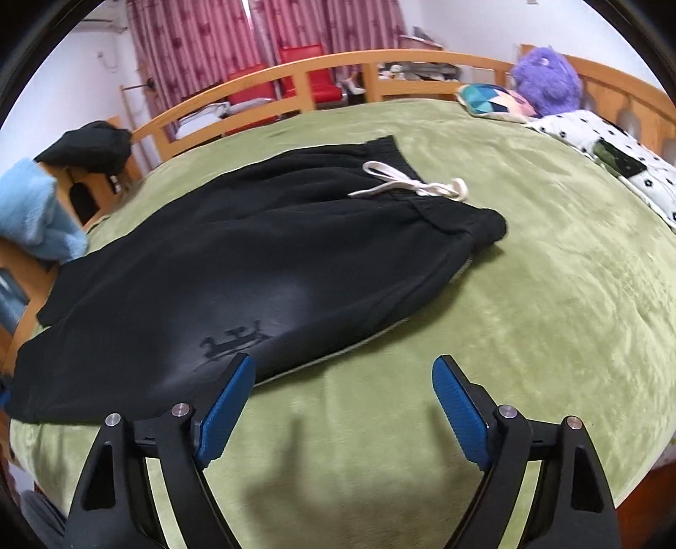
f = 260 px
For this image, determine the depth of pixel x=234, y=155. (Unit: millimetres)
about 671 mm
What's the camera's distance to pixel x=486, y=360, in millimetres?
about 164 mm
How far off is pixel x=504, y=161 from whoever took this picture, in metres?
about 0.393 m
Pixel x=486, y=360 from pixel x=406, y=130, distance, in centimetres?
about 61.7 cm
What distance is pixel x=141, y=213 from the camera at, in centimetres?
about 55.7 cm
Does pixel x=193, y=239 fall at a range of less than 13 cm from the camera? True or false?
false
